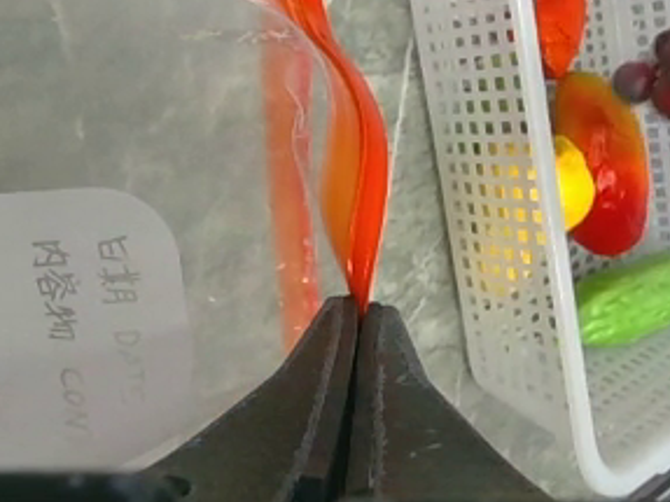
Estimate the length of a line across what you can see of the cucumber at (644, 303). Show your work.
Real span: about 4.6 cm
Endpoints: (631, 261), (653, 332)
Apparent span = sqrt((653 - 631)^2 + (332 - 261)^2) = 74 px
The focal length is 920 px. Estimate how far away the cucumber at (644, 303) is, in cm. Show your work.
Depth = focal length * real span / apparent span = 920 * 4.6 / 74 = 57.2 cm
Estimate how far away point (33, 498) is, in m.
0.03
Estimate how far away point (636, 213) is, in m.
0.54
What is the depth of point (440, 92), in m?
0.47
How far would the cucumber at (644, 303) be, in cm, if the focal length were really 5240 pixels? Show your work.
Depth = focal length * real span / apparent span = 5240 * 4.6 / 74 = 325.7 cm
